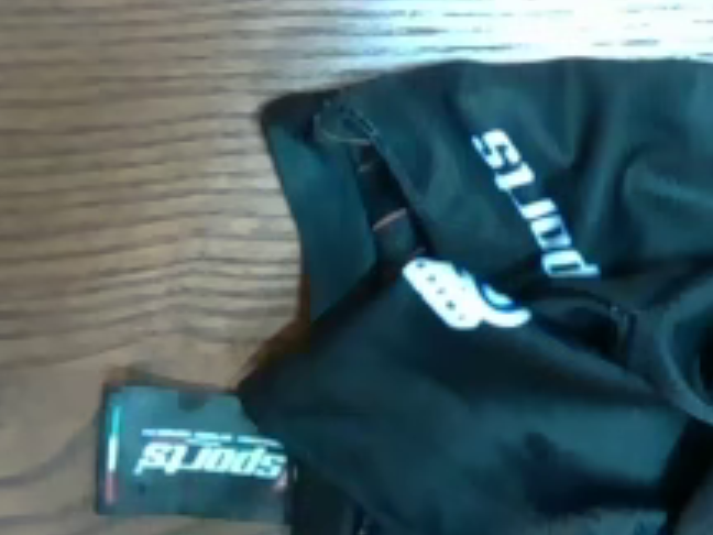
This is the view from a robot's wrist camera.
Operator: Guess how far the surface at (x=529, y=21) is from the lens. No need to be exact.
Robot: The estimated depth of the surface at (x=529, y=21) from the camera is 237 mm.
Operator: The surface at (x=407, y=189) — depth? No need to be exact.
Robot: The surface at (x=407, y=189) has a depth from the camera of 235 mm.
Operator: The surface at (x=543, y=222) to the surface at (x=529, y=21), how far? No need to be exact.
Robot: As the crow flies, the surface at (x=543, y=222) to the surface at (x=529, y=21) is 45 mm.
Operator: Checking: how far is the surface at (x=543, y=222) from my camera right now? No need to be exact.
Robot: The distance from the camera to the surface at (x=543, y=222) comes out to 236 mm.
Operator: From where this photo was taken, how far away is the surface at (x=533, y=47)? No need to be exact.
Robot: The range from the camera to the surface at (x=533, y=47) is 238 mm.
